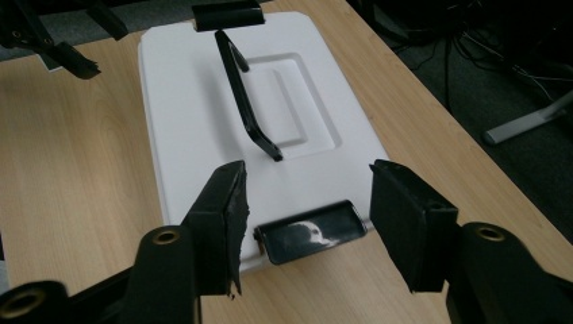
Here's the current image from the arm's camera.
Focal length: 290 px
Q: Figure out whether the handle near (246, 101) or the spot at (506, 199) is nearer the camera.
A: The nearer one is the handle near (246, 101).
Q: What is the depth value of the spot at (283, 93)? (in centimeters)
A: Looks like 26.2 centimeters.
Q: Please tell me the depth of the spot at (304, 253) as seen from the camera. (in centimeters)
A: Looks like 18.3 centimeters.
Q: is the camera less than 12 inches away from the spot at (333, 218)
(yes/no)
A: Yes
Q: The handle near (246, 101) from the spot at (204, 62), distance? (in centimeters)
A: I get 9.2 centimeters.
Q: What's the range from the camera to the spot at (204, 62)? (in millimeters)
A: I'd estimate 260 millimeters.
